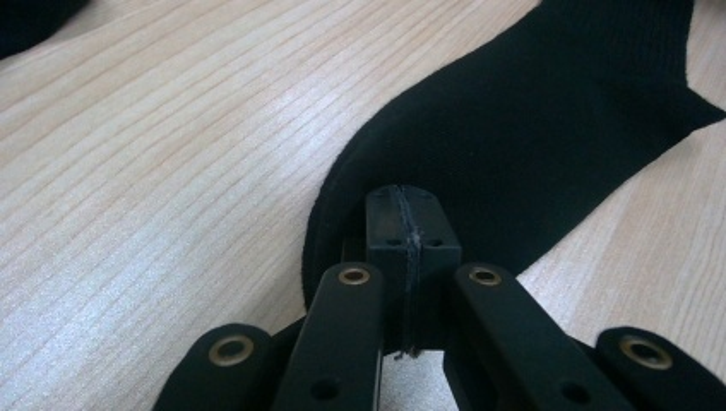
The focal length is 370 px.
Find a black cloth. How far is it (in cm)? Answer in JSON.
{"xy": [31, 17], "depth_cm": 11.9}
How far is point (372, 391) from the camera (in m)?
0.047
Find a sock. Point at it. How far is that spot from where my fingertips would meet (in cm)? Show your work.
Where the fingertips would meet: at (394, 230), depth ≈ 11.4 cm
Sock: at (529, 125), depth ≈ 13.9 cm
Ahead = object depth − fingertip depth = 13.9 − 11.4 = 2.5 cm
Right of the fingertips ≈ 5.3 cm
Down from the fingertips ≈ -3.8 cm
Distance = √(ahead² + right² + down²) = √(2.5² + 5.3² + (-3.8)²) = 7.0 cm
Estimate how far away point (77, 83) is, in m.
0.119
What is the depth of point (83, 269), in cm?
9.6
